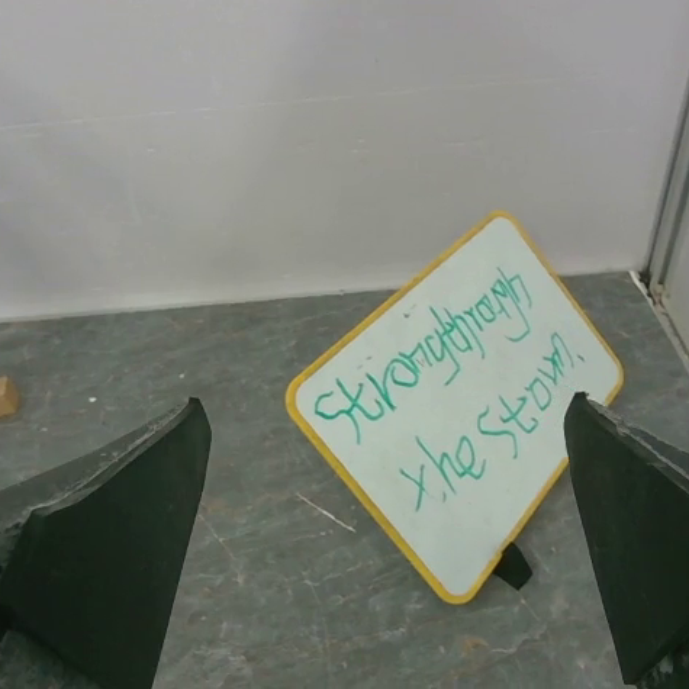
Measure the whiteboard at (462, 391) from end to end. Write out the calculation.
Actual size ≈ 20.9 cm
Edges: (388, 301), (546, 492)
Size in the image = sqrt((546 - 388)^2 + (492 - 301)^2) = 248 px
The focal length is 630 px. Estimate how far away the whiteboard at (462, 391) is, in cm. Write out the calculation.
Depth = focal length * actual size / size in the image = 630 * 20.9 / 248 = 53.1 cm
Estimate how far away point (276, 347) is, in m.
0.72
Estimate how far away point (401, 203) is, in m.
0.73
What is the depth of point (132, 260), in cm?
77.1
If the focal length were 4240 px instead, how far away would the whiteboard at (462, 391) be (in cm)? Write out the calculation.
Depth = focal length * actual size / size in the image = 4240 * 20.9 / 248 = 357.3 cm
